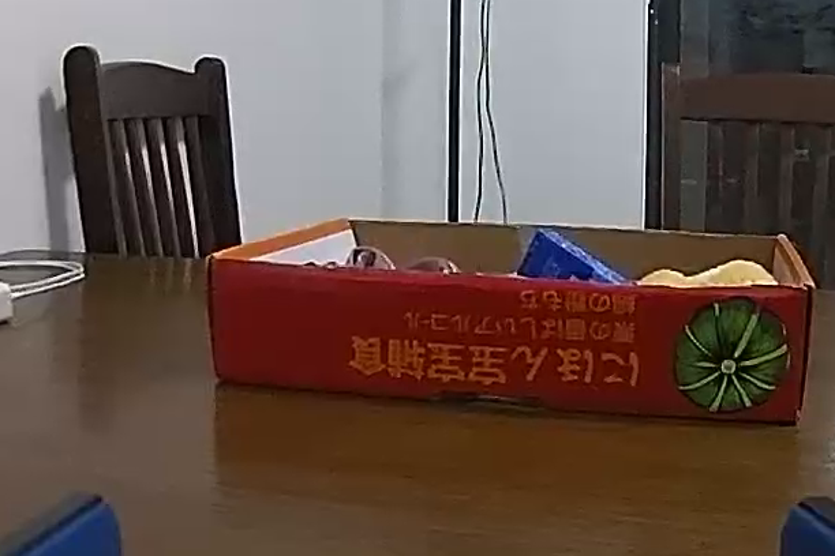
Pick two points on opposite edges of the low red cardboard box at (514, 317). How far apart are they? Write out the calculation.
Real size ≈ 32.1 cm
Edge pixels: (208, 304), (808, 330)
Size in the image = √((808 - 208)² + (330 - 304)²) = 601 px
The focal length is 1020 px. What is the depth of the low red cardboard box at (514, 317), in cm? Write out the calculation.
Depth = focal length × real size / size in the image = 1020 × 32.1 / 601 = 54.5 cm
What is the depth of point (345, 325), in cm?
53.8
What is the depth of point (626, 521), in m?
0.38
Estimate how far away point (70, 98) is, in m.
1.11
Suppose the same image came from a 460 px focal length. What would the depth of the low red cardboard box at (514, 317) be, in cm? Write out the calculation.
Depth = focal length × real size / size in the image = 460 × 32.1 / 601 = 24.6 cm
